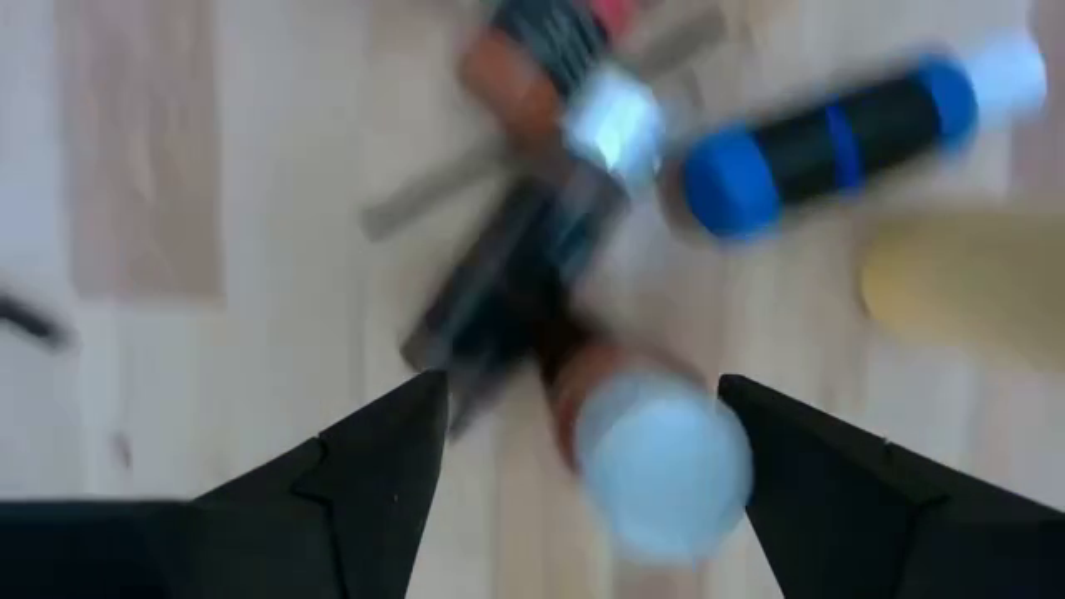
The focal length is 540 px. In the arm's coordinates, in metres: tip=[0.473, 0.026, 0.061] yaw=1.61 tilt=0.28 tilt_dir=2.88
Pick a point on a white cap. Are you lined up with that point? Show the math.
White cap: pixel (663, 450)
Going straight down, the gripper lands at: (584, 393)
Error right in the image: about 0.007 m
Error up in the image: about -0.001 m
Image right, in the arm's axes = (cos(yaw), sin(yaw)) = (cos(1.61), sin(1.61)) = (-0.039, 0.999)
Image up, in the arm's axes = (-sin(yaw), cos(yaw)) = (-0.999, -0.039)
Move = error right * image right + error up * image up = 0.007 * (-0.039, 0.999) + (-0.001) * (-0.999, -0.039) = (0.001, 0.007) m
Target = tip + move = (0.473, 0.026) + (0.001, 0.007) = (0.474, 0.033) m
Length of the move = sqrt(0.001^2 + 0.007^2) = 0.007 m
Lined up (within 0.02 m)? 0.007 < 0.02, so yes
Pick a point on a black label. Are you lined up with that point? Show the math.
Black label: pixel (556, 27)
Going straight down, the gripper lands at: (584, 393)
Error right in the image: about -0.001 m
Error up in the image: about 0.085 m
Image right, in the arm's axes = (cos(yaw), sin(yaw)) = (cos(1.61), sin(1.61)) = (-0.039, 0.999)
Image up, in the arm's axes = (-sin(yaw), cos(yaw)) = (-0.999, -0.039)
Move = error right * image right + error up * image up = -0.001 * (-0.039, 0.999) + 0.085 * (-0.999, -0.039) = (-0.085, -0.004) m
Target = tip + move = (0.473, 0.026) + (-0.085, -0.004) = (0.388, 0.022) m
Length of the move = sqrt((-0.085)^2 + (-0.004)^2) = 0.085 m
Lined up (within 0.02 m)? 0.085 >= 0.02, so no
